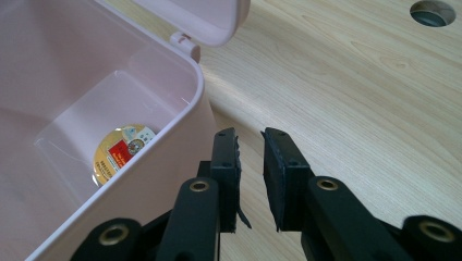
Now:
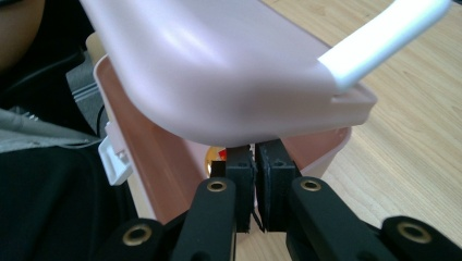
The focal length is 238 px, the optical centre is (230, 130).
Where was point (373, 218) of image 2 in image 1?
hidden
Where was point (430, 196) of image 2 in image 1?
[343, 137]
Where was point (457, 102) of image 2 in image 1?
[355, 37]
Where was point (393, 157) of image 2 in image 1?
[303, 106]
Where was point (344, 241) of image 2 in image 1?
on the gripper
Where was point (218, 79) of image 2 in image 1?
out of view
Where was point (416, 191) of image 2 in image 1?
[329, 137]
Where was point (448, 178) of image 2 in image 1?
[356, 115]
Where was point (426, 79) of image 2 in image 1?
[325, 19]
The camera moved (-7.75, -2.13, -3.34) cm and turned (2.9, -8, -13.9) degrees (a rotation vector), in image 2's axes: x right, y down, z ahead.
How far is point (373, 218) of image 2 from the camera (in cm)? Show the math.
Same point in image 1: hidden, so can't triangulate
Estimated depth ≈ 25.2 cm
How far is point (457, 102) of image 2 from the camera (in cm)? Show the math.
Same point in image 1: (355, 37)
Lens distortion: small
Without the rotation = (355, 37) rotated by (-2.9, 8, 13.9) degrees = (418, 82)
Disparity in x = 418 - 457 = -39 px
Pixels from centre = 418 - 230 = 188 px
Depth = (focal length · move right - pixels from centre · move ahead) / disparity = (238 · (-7.75) - 188 · (-3.34)) / (-39) = (-1844.5 - (-627.92)) / (-39) = -1216.58 / (-39) = 31.2 cm
